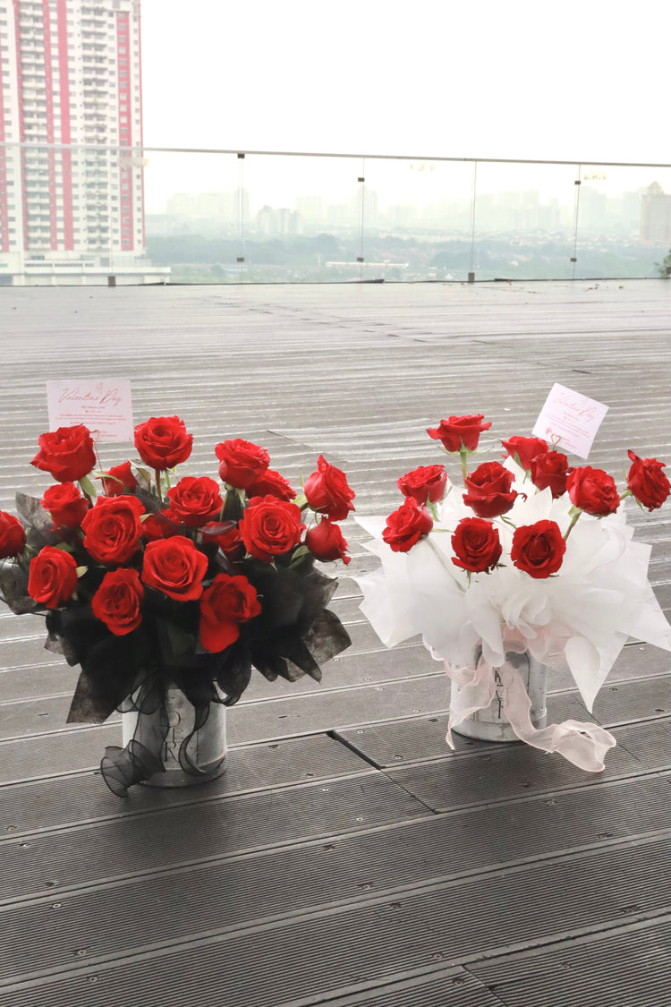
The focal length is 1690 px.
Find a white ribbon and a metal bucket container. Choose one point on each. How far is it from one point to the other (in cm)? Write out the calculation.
White ribbon: at (517, 715), depth ≈ 193.6 cm
Metal bucket container: at (177, 735), depth ≈ 185.8 cm
Gap across the image ≈ 38.3 cm
Depth gap = 193.6 - 185.8 = 7.8 cm
Total distance = √(gap across the image² + depth gap²) = √(38.3² + 7.8²) = 39.1 cm
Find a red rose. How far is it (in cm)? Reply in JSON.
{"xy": [226, 610], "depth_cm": 173.4}
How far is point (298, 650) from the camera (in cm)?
183.7
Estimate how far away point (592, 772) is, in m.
1.928
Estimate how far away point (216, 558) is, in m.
1.792
